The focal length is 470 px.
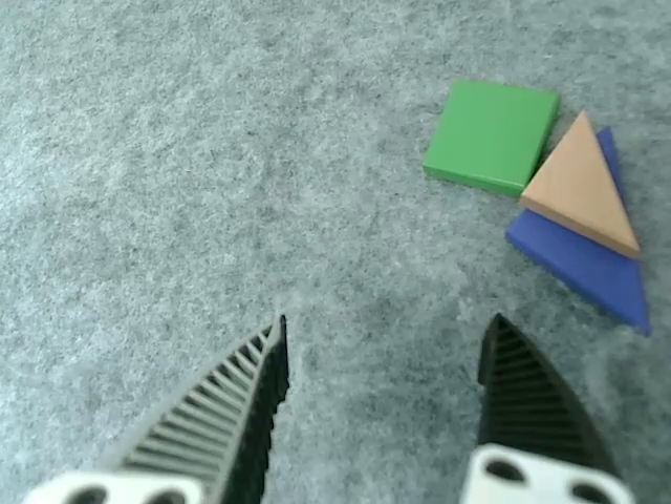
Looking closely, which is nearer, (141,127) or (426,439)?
(426,439)

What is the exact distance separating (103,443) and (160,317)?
5.0 centimetres

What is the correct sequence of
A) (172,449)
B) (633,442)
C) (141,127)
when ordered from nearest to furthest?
1. (172,449)
2. (633,442)
3. (141,127)

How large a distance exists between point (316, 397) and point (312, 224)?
63 millimetres

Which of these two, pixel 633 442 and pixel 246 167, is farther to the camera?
pixel 246 167

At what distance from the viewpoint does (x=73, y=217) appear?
217 mm

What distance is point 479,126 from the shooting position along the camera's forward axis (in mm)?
165

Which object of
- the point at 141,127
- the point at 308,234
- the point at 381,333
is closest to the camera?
the point at 381,333

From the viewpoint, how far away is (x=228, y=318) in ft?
0.58

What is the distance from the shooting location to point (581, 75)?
17.0 centimetres

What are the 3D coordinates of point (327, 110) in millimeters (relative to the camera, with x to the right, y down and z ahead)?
(-3, -59, 195)

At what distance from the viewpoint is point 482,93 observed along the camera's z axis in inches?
6.62

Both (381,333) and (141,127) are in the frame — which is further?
(141,127)

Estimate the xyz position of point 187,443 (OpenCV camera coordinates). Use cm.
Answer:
(-2.7, 3.4, 8.6)

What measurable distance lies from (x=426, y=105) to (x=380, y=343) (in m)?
0.09

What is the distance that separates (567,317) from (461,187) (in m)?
0.06

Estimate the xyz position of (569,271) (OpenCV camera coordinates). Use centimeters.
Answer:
(7.0, 0.5, 14.2)

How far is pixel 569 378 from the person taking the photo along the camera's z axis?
138 mm

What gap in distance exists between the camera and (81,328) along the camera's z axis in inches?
7.72

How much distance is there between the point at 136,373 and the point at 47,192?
10.7cm

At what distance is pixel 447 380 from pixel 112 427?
124 mm

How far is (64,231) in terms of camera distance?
0.22m

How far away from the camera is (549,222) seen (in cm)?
14.8
